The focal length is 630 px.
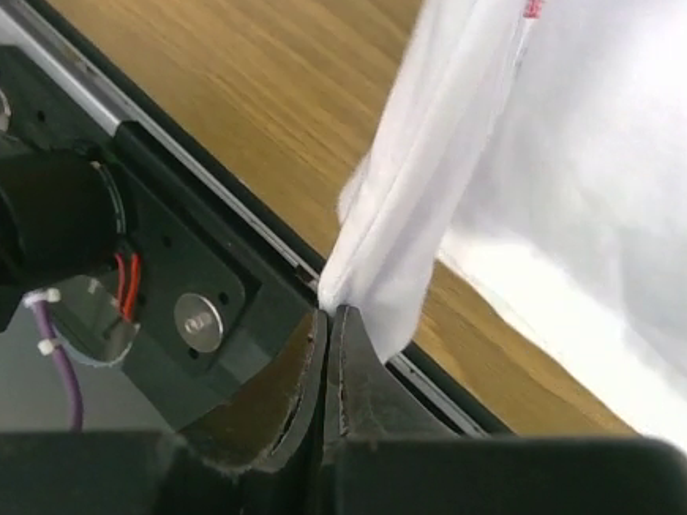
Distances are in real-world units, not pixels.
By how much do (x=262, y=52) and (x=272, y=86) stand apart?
1.3 centimetres

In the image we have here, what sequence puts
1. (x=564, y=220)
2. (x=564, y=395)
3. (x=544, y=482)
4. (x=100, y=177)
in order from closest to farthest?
(x=544, y=482) → (x=564, y=220) → (x=564, y=395) → (x=100, y=177)

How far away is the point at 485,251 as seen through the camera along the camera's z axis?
21.5cm

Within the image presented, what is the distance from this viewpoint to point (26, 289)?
261 mm

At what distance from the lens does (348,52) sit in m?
0.22

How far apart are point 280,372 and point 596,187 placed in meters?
0.13

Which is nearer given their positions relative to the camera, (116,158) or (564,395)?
(564,395)

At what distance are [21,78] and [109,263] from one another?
0.352ft

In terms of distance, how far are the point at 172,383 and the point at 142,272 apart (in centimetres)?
6.2

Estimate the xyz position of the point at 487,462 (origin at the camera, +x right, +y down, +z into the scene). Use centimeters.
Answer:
(0.8, 1.1, 3.3)

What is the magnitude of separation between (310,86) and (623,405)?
0.16 m

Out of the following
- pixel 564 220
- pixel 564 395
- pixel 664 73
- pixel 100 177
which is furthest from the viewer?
pixel 100 177

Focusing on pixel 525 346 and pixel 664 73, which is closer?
pixel 664 73

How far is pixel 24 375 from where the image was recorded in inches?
16.06

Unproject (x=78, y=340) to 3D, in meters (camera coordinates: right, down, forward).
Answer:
(-0.153, 0.048, 0.364)

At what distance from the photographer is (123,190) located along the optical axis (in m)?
0.30

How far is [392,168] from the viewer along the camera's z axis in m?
0.14

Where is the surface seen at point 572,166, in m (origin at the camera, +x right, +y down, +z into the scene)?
(0.070, -0.028, 0.187)

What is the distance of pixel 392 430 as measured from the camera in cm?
7.8

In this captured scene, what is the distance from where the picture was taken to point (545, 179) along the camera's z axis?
0.19 m

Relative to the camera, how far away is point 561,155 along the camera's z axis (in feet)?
0.62

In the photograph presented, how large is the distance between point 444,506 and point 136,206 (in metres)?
0.29

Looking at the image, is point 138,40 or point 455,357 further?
point 138,40
